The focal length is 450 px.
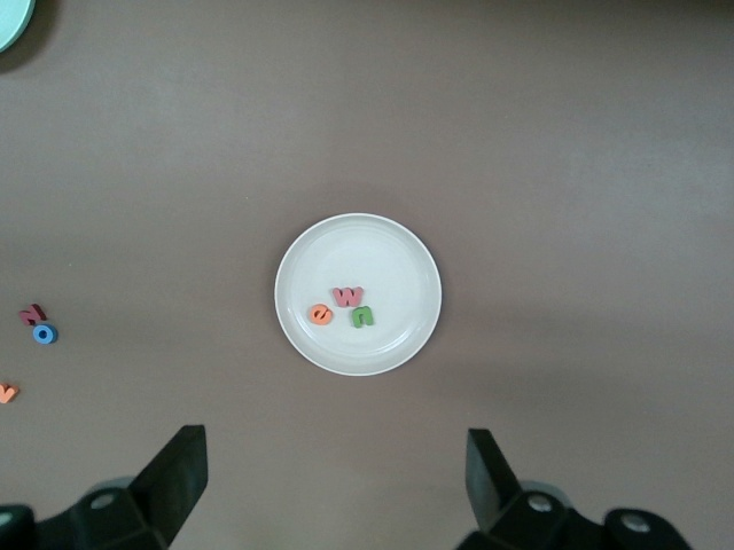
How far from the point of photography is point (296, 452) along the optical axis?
0.59m

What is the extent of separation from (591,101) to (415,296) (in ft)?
1.00

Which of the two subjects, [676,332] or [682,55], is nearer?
[682,55]

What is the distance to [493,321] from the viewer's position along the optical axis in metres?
0.56

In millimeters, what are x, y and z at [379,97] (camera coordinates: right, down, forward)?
(10, -206, 510)

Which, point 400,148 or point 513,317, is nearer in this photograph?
point 400,148

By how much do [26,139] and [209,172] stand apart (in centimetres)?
22.0

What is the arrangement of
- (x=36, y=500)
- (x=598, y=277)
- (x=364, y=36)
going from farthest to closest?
(x=36, y=500)
(x=598, y=277)
(x=364, y=36)

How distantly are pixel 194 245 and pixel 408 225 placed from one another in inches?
10.39

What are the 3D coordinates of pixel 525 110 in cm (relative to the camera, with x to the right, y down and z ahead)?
(18.0, -19.3, 51.1)

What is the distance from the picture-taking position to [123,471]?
1.975ft

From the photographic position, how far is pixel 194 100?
51.3 centimetres

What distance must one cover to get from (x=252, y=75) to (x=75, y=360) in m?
0.43

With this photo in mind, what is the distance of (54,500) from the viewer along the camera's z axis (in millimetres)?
611

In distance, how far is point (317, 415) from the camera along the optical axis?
1.911ft

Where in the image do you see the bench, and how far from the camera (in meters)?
(575, 138), 0.515 meters

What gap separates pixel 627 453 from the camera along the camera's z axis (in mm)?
584

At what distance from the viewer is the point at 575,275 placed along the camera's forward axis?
1.786 feet
